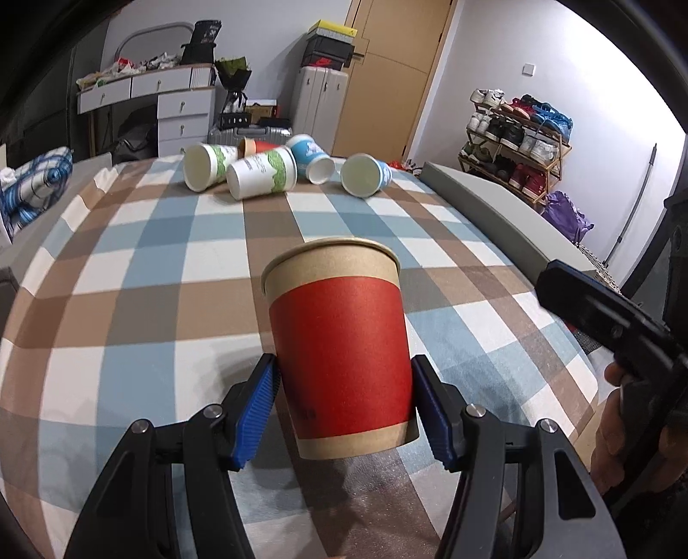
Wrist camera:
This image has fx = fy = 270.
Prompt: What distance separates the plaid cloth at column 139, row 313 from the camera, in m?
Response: 0.163 metres.

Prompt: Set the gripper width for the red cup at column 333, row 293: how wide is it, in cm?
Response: 5.4 centimetres.

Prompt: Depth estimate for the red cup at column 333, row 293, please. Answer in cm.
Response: 9.8 centimetres.

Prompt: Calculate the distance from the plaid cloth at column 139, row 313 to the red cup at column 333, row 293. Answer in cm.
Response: 17.0 centimetres.

